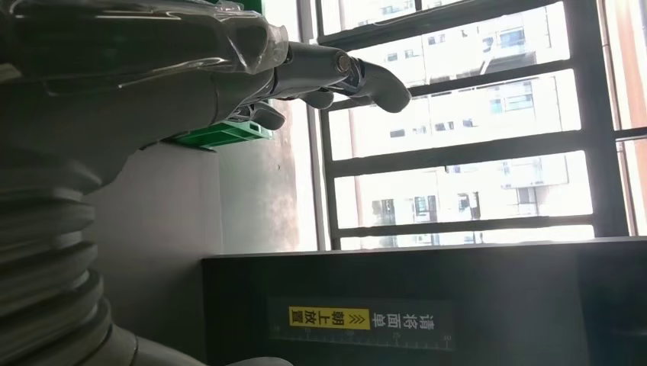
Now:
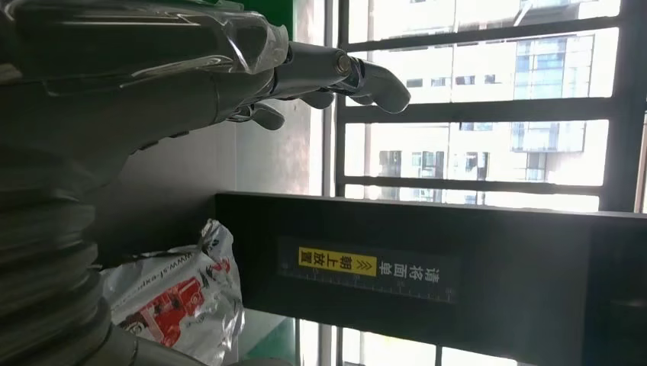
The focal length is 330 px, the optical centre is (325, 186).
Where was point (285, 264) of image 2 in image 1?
[276, 326]
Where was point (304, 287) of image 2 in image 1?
[298, 350]
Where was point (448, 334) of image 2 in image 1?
out of view
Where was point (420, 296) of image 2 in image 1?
[419, 347]
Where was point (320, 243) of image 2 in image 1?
[310, 300]
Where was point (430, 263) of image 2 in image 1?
[423, 310]
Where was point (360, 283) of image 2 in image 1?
[355, 338]
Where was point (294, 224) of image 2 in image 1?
[283, 283]
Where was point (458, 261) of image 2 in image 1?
[452, 304]
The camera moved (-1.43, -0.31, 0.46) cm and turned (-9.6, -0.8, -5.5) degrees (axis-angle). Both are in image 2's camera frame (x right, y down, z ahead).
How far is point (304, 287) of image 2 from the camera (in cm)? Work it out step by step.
Match in image 1: (298, 350)
Lens distortion: small
Without the rotation = (298, 350) rotated by (9.6, 0.8, 5.5) degrees = (292, 283)
Disparity in x = 292 - 304 = -12 px
Pixels from centre = 292 - 325 = -33 px
Depth = (focal length * move right - pixels from centre * move ahead) / disparity = (330 * (-1.43) - (-33) * 0.46) / (-12) = (-471.9 - (-15.18)) / (-12) = -456.72 / (-12) = 38.1 cm
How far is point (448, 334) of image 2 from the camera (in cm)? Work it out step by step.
Match in image 1: out of view, so can't triangulate
Estimated depth: about 32.8 cm
